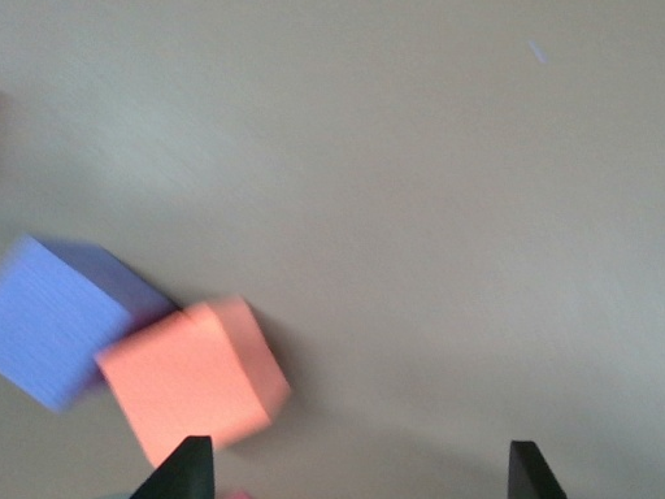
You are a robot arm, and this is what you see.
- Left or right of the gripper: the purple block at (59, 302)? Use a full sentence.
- The purple block at (59, 302) is positioned to the gripper's left.
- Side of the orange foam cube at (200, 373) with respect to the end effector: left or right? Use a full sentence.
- The orange foam cube at (200, 373) is positioned to the gripper's left.
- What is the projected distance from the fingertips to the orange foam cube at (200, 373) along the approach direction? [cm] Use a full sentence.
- The orange foam cube at (200, 373) lies ahead of the gripper tips, along the gripper axis, by 7.4 cm.
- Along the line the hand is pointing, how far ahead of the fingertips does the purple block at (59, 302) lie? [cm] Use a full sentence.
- Measured along the approach axis, the fingertips are short of the purple block at (59, 302) by 7.4 cm.
